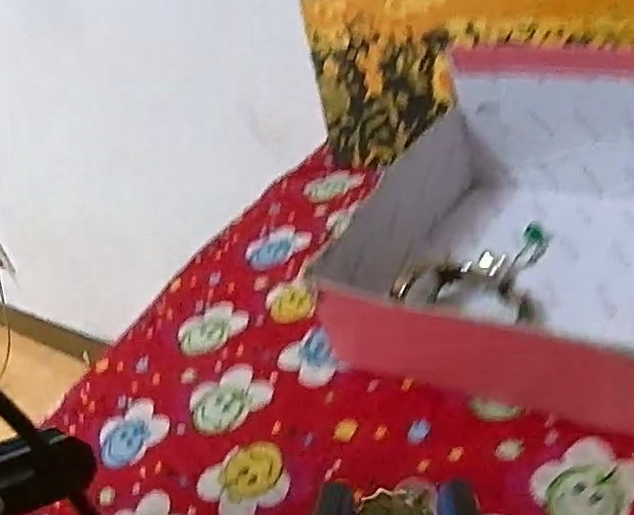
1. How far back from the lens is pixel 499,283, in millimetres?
approx. 257mm
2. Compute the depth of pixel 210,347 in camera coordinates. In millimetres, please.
approx. 306mm
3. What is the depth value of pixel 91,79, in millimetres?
approx. 669mm
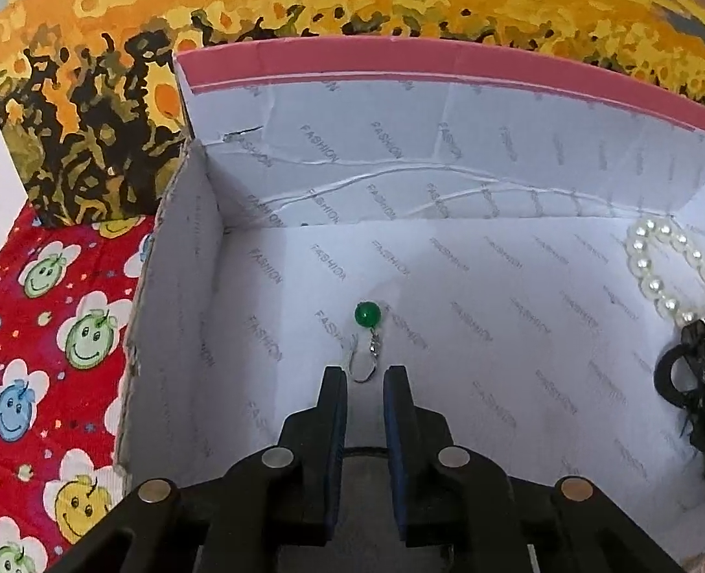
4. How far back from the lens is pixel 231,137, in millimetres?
approx. 141mm
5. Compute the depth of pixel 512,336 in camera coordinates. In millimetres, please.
approx. 153mm
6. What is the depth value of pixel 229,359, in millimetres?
approx. 145mm
